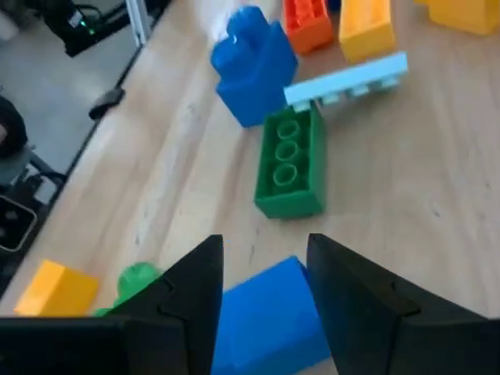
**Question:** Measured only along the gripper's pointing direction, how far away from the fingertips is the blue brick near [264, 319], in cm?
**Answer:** 0.7 centimetres

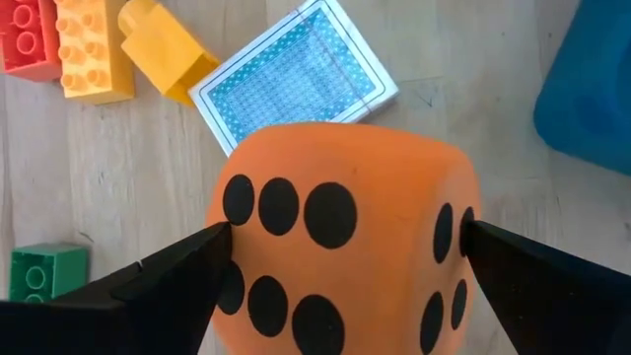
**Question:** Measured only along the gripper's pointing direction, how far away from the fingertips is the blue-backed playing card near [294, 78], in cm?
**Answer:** 5.6 centimetres

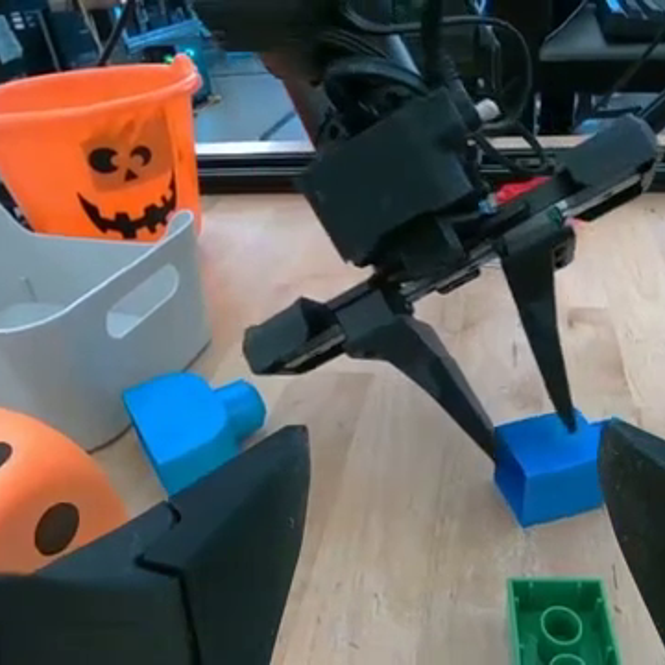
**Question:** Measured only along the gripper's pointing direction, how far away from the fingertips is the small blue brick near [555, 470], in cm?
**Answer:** 10.6 centimetres

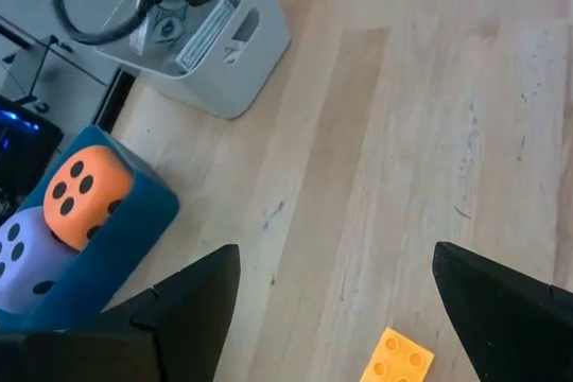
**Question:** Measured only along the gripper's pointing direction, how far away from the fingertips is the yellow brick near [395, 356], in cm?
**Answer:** 6.7 centimetres

